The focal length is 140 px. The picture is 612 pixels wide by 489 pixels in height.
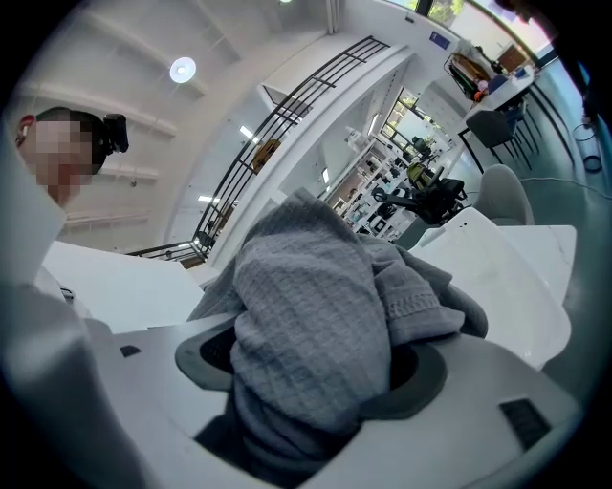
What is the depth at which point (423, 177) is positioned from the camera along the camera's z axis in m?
1.537

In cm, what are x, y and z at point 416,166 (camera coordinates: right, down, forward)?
(165.7, -112.6, 168.4)

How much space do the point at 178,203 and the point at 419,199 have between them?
6034 mm

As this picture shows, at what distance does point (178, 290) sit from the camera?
3.277 ft

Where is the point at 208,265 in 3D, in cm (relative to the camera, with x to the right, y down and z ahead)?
(-254.1, 60.3, 341.5)

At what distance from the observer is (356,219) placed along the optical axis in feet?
8.895

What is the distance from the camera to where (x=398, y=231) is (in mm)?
2793

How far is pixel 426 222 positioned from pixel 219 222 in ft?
14.389

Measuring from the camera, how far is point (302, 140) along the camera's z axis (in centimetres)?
251.1

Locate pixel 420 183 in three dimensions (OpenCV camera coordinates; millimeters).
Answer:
(1585, -805, 1593)

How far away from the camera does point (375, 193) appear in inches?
63.85

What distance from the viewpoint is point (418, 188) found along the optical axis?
176.9 centimetres

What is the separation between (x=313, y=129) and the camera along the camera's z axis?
2.428 meters

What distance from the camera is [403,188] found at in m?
2.498
